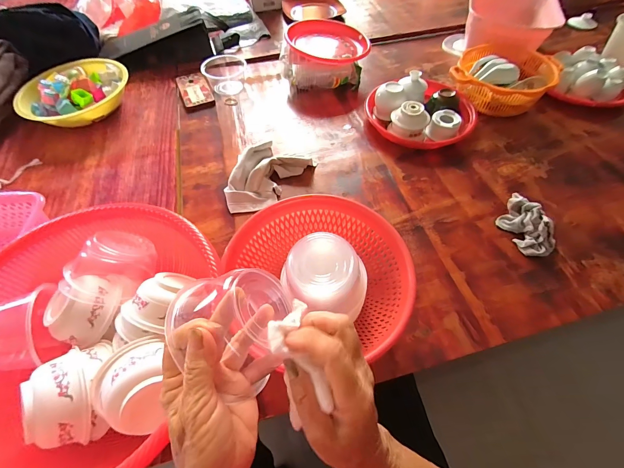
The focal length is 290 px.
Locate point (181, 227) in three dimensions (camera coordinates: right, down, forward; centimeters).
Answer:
(-18.0, -0.9, 40.1)

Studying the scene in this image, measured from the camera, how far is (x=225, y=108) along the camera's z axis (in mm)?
740

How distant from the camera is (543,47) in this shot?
0.971 m

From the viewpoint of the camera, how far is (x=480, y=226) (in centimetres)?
53.5

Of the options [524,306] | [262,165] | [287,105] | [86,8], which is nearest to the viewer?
[524,306]

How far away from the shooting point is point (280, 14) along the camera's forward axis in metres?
1.030

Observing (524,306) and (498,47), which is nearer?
(524,306)

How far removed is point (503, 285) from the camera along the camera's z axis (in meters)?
0.473

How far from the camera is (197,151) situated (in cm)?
66.7

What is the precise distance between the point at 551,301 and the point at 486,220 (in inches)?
6.50

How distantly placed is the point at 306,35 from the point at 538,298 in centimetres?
80.9

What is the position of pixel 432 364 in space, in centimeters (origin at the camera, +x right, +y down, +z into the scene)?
(17.4, 18.8, 41.7)

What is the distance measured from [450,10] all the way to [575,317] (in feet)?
3.571

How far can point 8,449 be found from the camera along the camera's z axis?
34.0 cm

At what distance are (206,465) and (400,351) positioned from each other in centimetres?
30.5

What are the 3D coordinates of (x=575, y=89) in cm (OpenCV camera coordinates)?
(64.5, -35.4, 70.7)

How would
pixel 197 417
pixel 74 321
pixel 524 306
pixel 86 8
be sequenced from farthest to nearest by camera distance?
pixel 86 8
pixel 524 306
pixel 74 321
pixel 197 417

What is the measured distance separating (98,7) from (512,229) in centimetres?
130.4

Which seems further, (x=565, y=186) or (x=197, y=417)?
(x=565, y=186)

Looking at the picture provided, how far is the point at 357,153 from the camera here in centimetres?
64.7

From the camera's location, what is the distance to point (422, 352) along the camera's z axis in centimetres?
42.3

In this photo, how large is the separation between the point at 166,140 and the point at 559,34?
1303 mm
